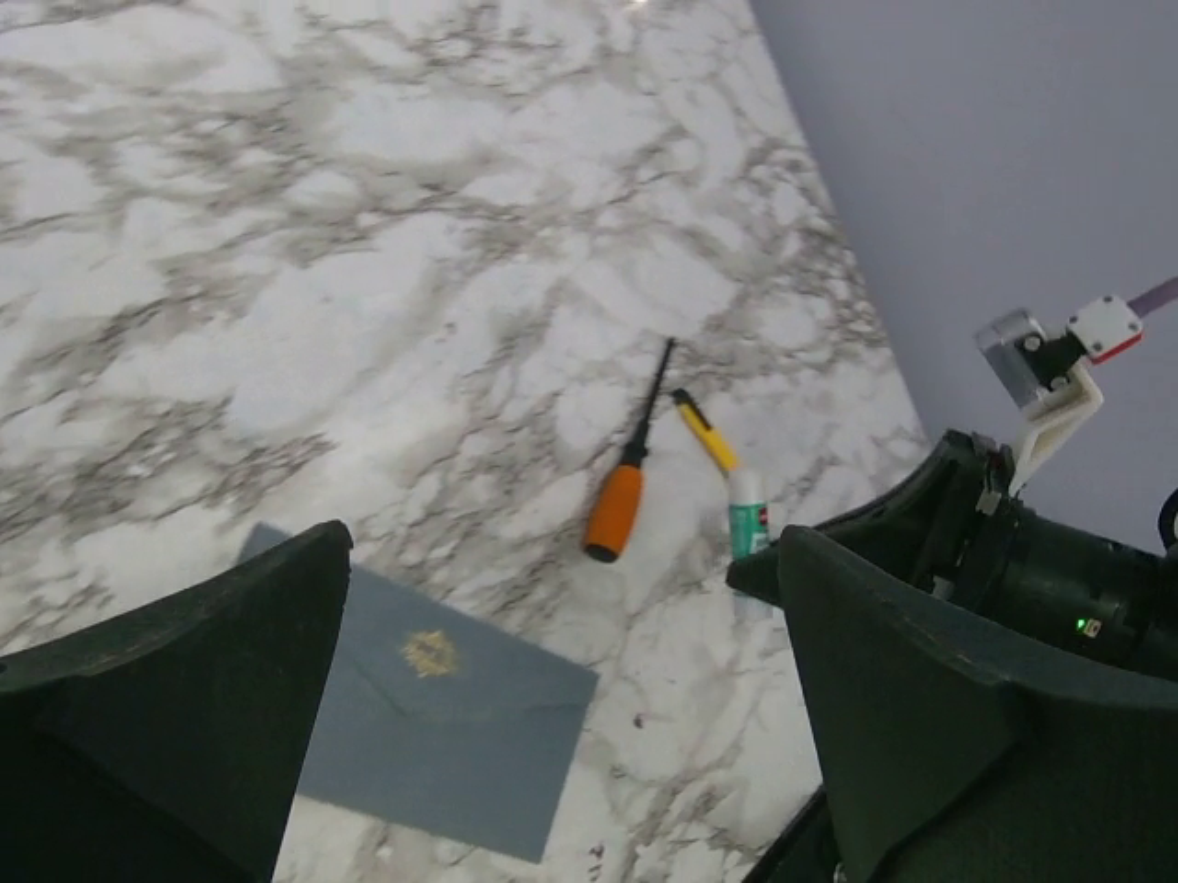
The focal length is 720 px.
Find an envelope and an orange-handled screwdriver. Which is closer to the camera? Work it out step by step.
Envelope: pixel (448, 725), depth: about 39.2 cm
Orange-handled screwdriver: pixel (612, 523), depth: about 45.5 cm
Comparison: 39.2 < 45.5
Answer: envelope
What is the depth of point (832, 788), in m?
0.116
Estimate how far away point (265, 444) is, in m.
0.368
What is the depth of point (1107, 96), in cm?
56.3
